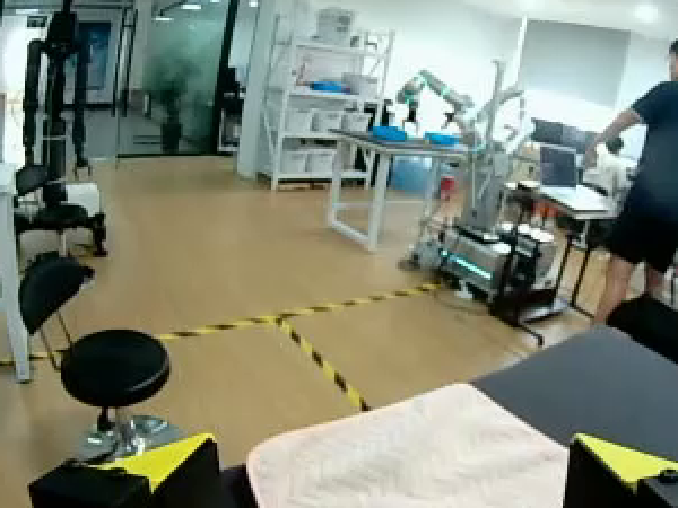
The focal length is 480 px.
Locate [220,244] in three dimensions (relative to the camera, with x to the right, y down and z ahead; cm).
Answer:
(-68.5, -5.2, 270.5)

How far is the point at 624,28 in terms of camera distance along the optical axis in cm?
351.5

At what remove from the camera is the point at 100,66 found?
359.8 cm

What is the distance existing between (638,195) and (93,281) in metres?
2.500

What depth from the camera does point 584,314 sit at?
250.9cm

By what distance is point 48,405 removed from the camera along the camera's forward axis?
125.8 cm

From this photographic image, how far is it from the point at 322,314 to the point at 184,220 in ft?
4.366

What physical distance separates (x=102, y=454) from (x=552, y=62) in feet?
15.622

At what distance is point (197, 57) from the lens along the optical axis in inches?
156.48

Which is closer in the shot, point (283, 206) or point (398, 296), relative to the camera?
point (398, 296)

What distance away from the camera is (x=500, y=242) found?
2.497m

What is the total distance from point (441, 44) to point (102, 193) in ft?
10.524

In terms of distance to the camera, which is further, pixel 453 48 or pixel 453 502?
pixel 453 48

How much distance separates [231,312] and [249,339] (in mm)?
221

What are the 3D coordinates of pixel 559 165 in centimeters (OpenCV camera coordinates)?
(107.3, -44.0, 214.7)

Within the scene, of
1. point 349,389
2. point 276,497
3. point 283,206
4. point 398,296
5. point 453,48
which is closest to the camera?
point 276,497

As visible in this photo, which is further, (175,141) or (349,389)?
(175,141)

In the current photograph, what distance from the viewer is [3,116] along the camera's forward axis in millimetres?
3068

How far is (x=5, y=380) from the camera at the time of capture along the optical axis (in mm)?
1299

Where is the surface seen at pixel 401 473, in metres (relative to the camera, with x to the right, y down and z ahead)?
(0.056, 0.208, 0.418)

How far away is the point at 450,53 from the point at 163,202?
290.4cm

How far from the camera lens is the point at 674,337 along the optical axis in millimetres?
1458

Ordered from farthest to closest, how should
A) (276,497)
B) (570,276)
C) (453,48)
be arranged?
(453,48), (570,276), (276,497)
